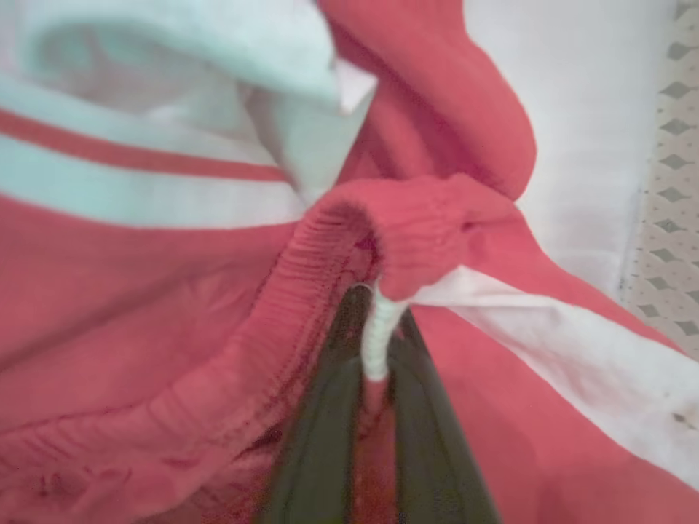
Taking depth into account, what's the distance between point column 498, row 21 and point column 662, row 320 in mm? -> 137 millimetres
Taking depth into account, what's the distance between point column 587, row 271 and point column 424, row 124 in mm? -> 109 millimetres
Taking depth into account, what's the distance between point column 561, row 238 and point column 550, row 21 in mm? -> 81 millimetres
